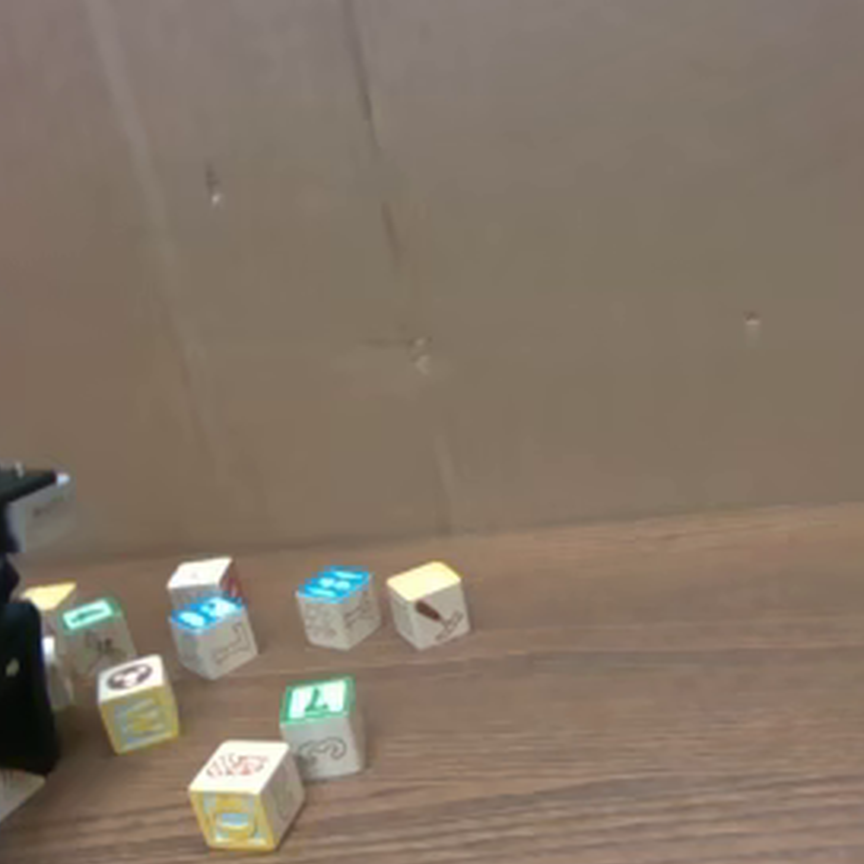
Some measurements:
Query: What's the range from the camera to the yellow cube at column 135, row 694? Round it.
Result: 0.47 m
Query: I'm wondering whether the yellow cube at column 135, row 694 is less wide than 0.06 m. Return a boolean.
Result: true
